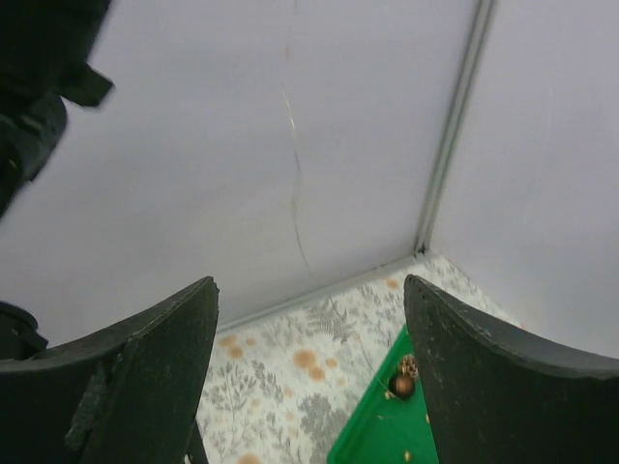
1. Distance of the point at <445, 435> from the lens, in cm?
10.3cm
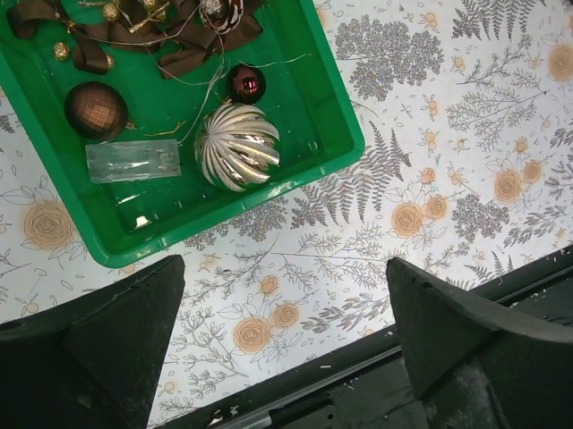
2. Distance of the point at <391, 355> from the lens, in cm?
41.7cm
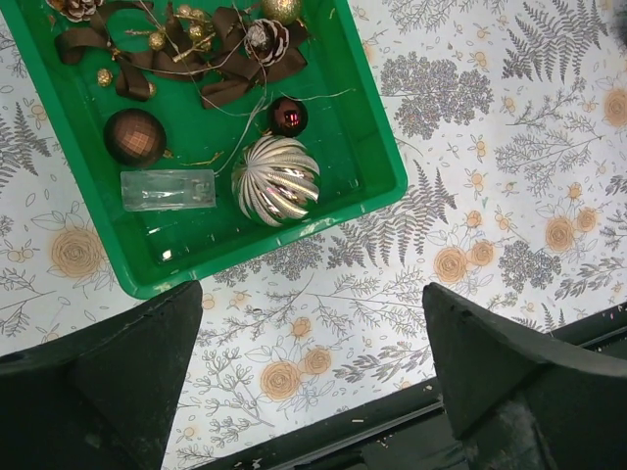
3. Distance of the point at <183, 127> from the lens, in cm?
34.4cm
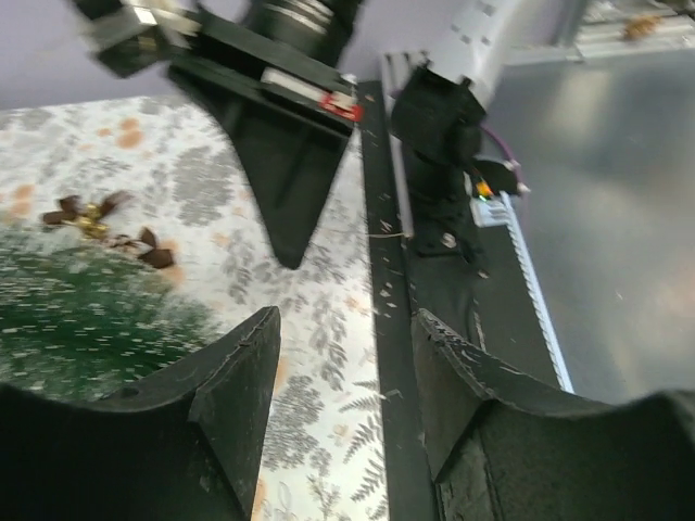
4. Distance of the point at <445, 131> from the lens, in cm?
39.9cm
